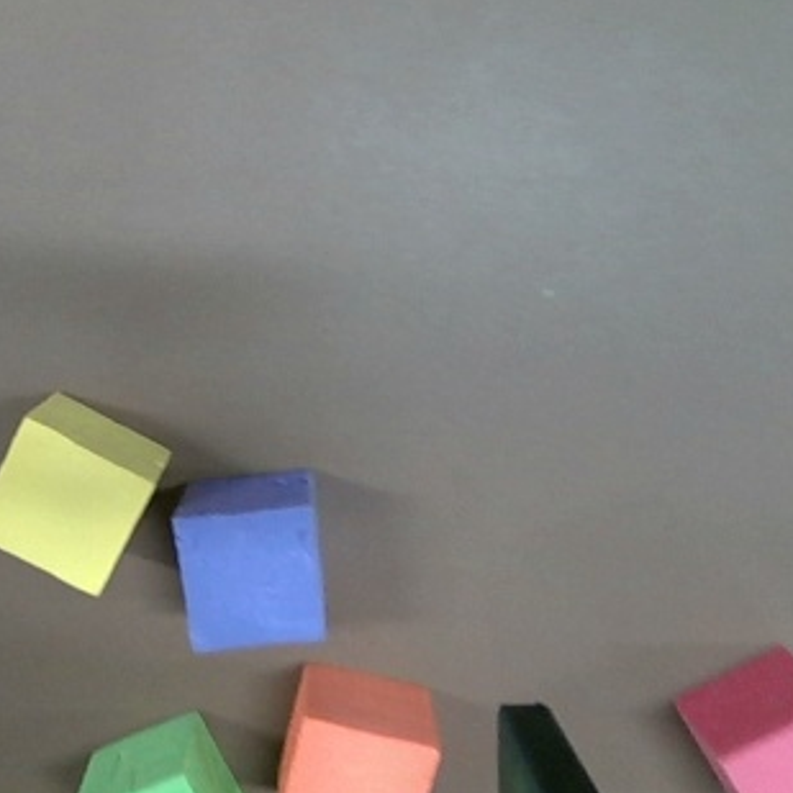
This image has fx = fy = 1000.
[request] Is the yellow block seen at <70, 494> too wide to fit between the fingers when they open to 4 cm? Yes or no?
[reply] Yes
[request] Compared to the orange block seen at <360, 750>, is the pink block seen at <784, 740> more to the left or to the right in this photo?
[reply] Right
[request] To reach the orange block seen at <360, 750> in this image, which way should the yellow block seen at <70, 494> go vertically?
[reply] Down
